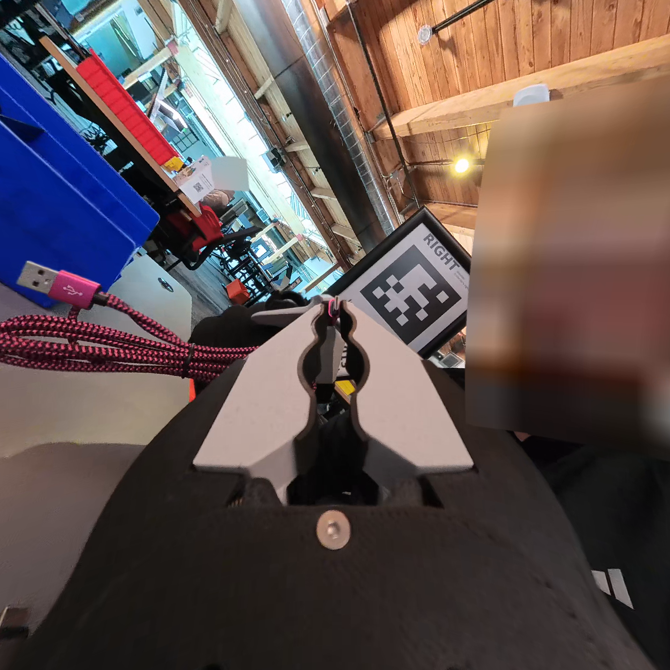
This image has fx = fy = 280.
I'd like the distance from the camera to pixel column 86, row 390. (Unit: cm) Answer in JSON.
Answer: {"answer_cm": 23.2}
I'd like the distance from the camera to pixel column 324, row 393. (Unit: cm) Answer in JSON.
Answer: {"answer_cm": 22.0}
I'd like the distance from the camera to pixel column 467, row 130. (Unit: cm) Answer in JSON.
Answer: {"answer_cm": 302.6}
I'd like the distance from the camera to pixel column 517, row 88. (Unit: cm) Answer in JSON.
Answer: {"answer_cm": 218.8}
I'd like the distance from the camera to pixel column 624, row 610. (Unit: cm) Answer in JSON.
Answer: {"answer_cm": 21.6}
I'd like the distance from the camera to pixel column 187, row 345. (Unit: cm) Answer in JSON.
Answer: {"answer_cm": 15.2}
